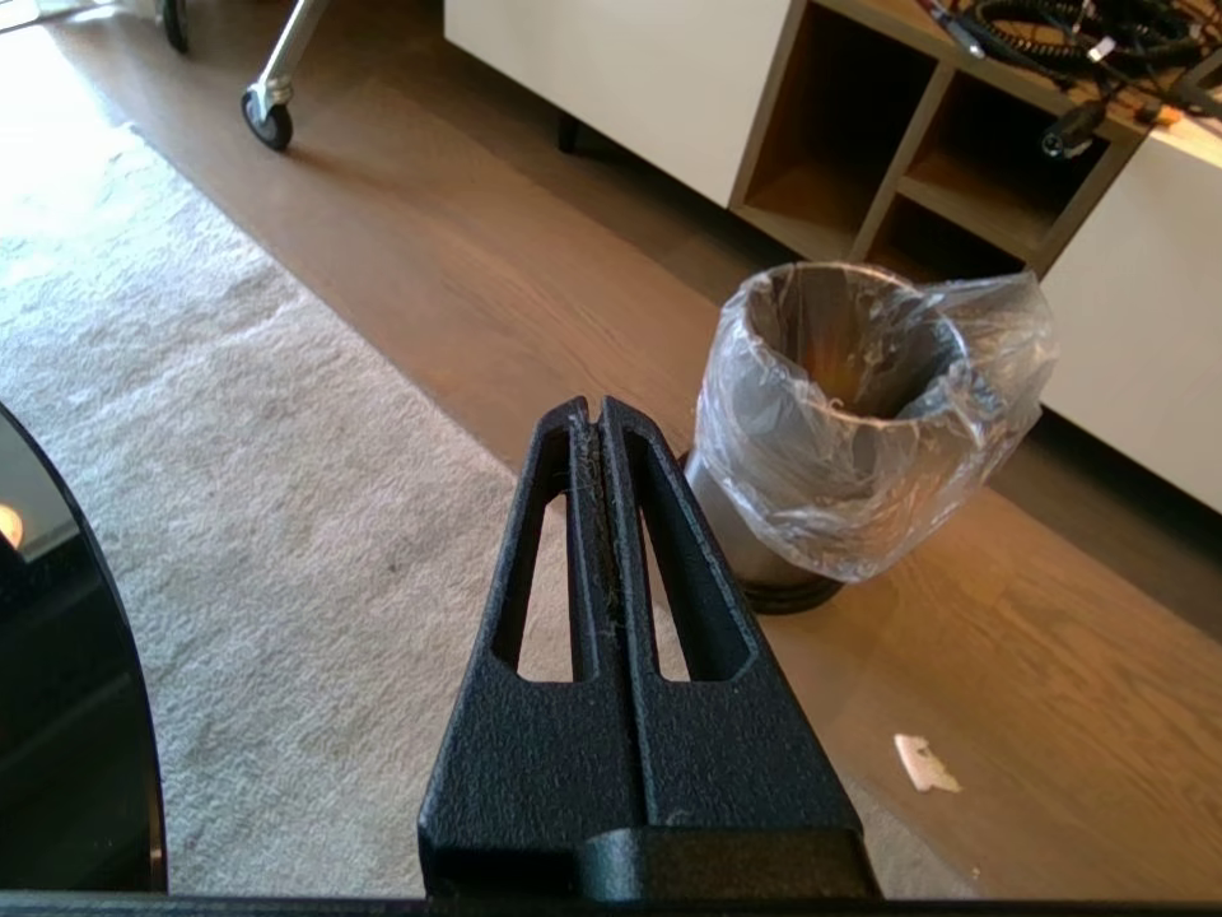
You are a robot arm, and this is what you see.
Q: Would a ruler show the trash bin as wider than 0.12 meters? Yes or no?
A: Yes.
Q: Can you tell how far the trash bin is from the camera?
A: 0.648 meters.
